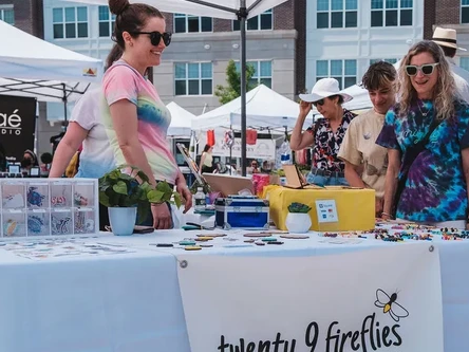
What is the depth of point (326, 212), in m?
2.547
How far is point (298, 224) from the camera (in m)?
2.467
